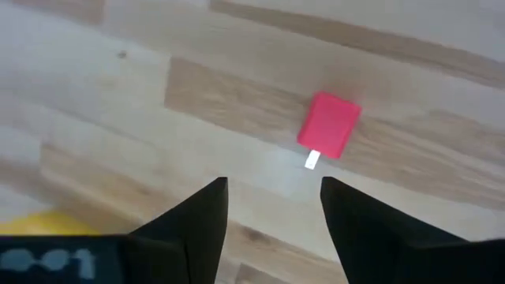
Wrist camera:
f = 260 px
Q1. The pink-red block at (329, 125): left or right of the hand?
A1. Right.

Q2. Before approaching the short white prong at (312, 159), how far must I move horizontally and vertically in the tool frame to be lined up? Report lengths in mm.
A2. Right by 39 mm and down by 31 mm.

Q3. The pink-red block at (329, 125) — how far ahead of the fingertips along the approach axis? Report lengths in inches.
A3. 3.0 in.

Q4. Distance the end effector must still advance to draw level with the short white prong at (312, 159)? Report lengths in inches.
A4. 4.0 in.

